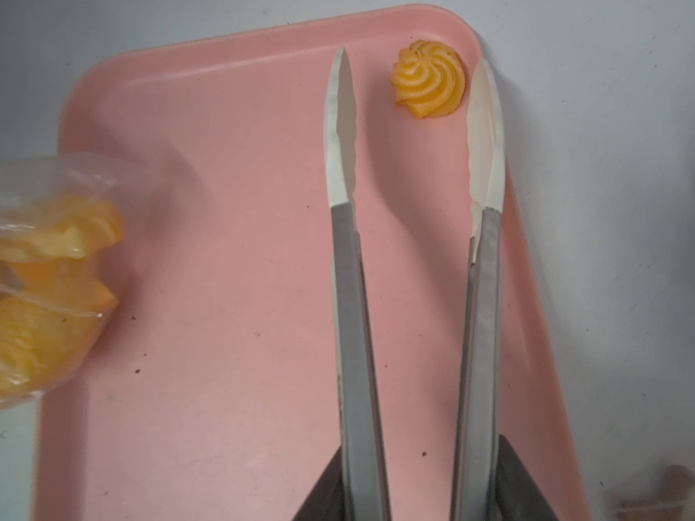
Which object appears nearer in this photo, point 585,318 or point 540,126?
point 585,318

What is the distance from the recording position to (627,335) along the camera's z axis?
125 mm

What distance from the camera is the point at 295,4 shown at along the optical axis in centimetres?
21.1

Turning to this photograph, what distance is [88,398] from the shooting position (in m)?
0.164

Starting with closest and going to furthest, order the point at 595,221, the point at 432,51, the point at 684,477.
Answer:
the point at 684,477 < the point at 595,221 < the point at 432,51

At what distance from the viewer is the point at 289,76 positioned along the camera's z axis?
7.67 inches

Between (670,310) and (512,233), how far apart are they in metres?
0.082

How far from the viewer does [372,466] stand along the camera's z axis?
0.073 metres

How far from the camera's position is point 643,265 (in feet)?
0.434

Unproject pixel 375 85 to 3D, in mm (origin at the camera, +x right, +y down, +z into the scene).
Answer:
(18, -92, 183)

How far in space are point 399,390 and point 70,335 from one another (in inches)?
5.60

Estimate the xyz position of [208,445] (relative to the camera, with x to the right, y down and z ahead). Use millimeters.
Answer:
(-59, 76, 146)

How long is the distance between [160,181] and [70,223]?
43 mm

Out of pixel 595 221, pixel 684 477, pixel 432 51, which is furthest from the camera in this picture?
pixel 432 51

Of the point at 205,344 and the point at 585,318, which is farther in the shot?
the point at 205,344

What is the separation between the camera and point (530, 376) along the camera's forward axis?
126 millimetres

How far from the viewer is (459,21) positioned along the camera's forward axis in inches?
6.92

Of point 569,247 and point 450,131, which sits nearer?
point 569,247

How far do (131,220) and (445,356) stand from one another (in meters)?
0.171

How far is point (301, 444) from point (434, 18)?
223 millimetres

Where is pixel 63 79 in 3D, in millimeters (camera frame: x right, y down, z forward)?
(-160, -97, 222)

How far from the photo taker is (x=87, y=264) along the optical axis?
16.3 cm

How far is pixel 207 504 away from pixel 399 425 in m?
0.087
